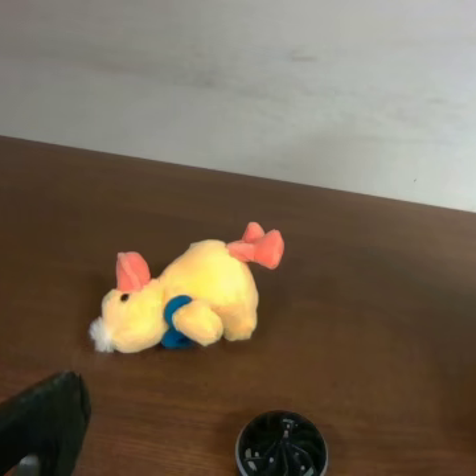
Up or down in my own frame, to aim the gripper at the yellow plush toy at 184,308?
Shift down.
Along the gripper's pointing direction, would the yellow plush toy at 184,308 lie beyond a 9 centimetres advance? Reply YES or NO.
YES
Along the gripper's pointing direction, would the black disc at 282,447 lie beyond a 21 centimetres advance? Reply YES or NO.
NO
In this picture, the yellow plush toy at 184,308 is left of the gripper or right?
It's left for the yellow plush toy at 184,308.
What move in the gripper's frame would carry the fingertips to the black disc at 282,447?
You'd move 0.6 centimetres to the left, 13.6 centimetres down and 9.1 centimetres forward.
